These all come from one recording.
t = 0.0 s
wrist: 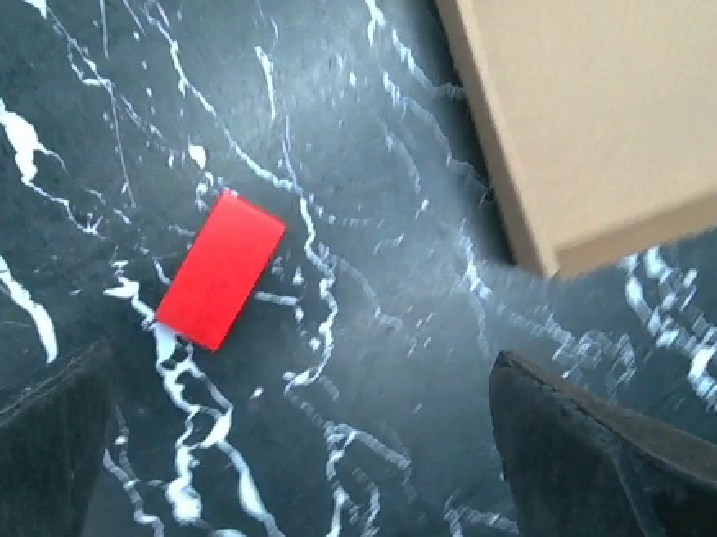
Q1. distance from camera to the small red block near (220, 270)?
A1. about 24.8 cm

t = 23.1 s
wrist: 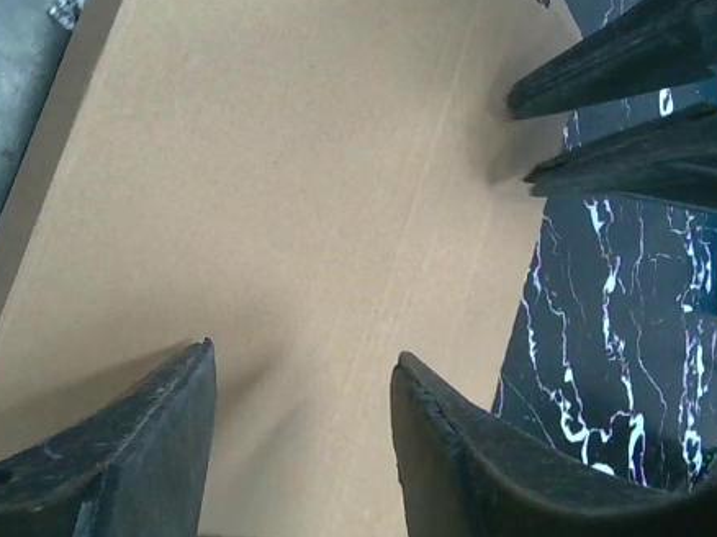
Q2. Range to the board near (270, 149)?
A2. about 15.8 cm

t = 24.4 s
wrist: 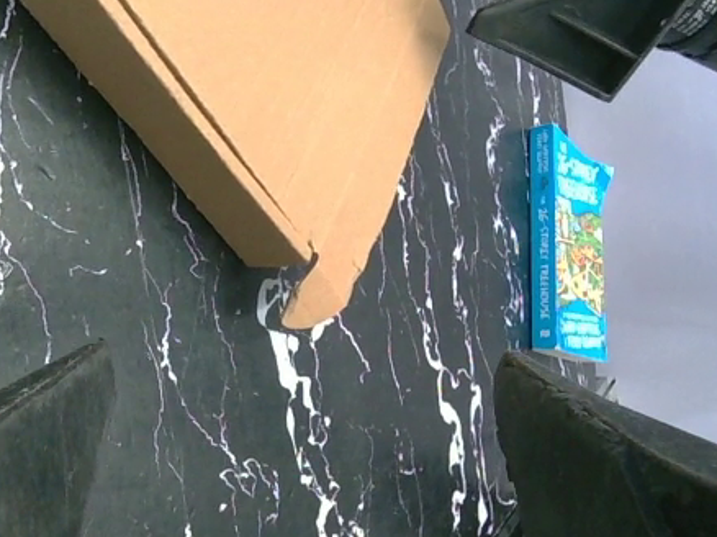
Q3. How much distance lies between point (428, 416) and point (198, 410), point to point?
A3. about 18.5 cm

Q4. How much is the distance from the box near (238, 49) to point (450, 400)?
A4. about 26.8 cm

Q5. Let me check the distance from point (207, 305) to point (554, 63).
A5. about 22.5 cm

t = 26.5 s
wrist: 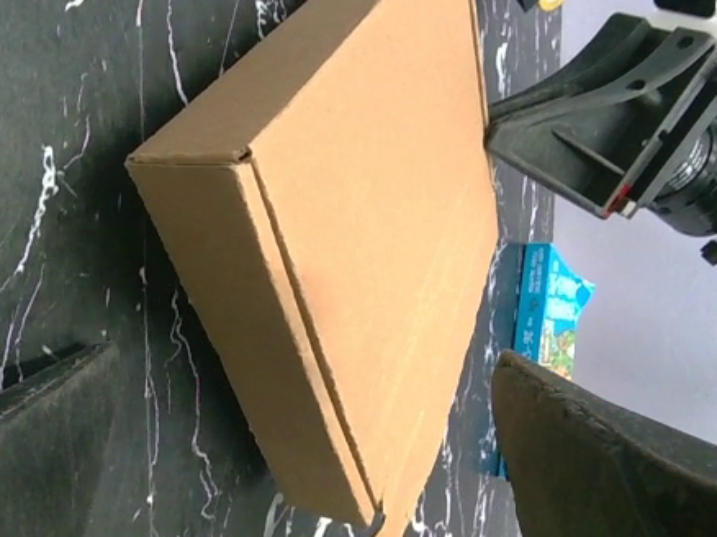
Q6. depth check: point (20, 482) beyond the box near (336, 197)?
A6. no

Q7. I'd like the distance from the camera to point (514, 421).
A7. about 13.2 cm

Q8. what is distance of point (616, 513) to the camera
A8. about 9.0 cm

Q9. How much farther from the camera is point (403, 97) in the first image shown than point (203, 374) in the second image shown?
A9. 13.5 cm

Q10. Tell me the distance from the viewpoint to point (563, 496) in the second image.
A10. about 6.7 cm

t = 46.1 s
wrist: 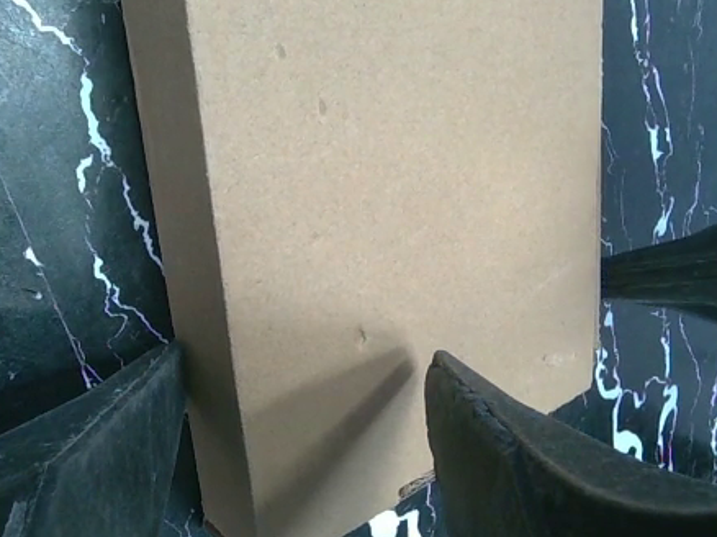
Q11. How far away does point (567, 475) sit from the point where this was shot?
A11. about 7.5 cm

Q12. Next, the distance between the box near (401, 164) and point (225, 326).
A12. about 5.4 cm

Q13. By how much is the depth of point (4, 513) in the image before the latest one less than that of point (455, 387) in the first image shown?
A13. 19.6 cm

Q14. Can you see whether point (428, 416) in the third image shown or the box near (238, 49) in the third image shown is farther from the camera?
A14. point (428, 416) in the third image shown

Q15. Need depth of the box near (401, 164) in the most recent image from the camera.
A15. about 14.5 cm

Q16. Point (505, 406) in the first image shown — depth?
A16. about 13.9 cm

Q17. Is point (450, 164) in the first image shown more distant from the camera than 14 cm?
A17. yes

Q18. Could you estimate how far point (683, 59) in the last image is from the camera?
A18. about 29.9 cm

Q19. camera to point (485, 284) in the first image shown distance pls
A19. about 28.2 cm

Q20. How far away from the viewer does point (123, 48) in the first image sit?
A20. about 24.5 cm

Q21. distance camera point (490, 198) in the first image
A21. about 27.8 cm

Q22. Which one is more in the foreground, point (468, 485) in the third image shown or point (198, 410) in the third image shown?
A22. point (198, 410) in the third image shown

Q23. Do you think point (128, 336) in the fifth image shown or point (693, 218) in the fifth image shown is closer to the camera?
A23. point (128, 336) in the fifth image shown

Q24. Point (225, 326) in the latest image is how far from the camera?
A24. about 12.3 cm

